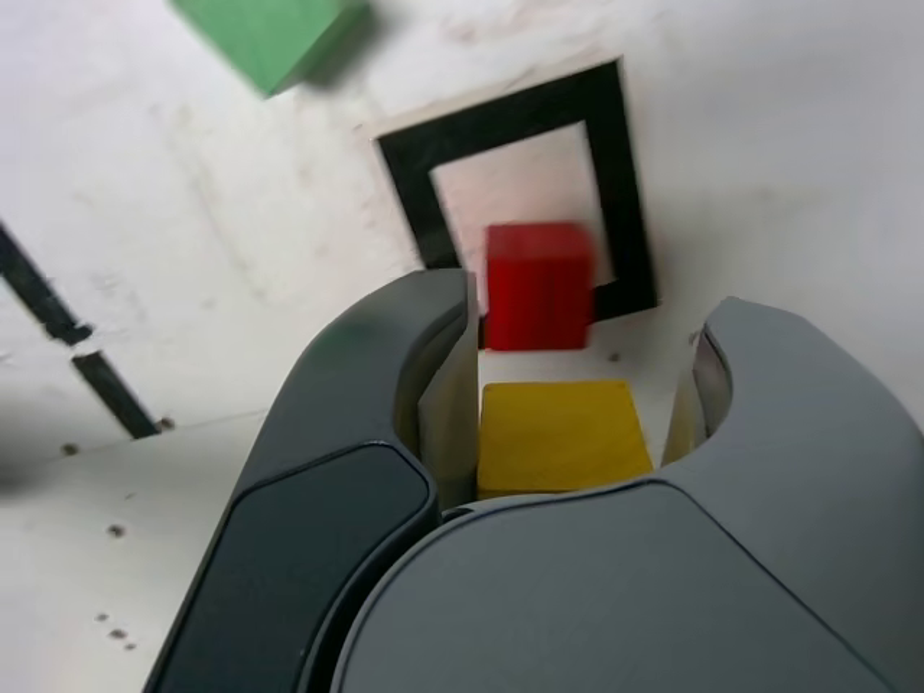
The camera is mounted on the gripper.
Prompt: What's the grasp width for the red cube at (537, 283)?
Response: 3.9 cm

Prompt: What is the distance between the camera and the green cube at (272, 32)?
Response: 16.7 cm

Prompt: Based on this photo, what's the distance between the red cube at (537, 283) and the green cube at (272, 32)?
Response: 11.8 cm

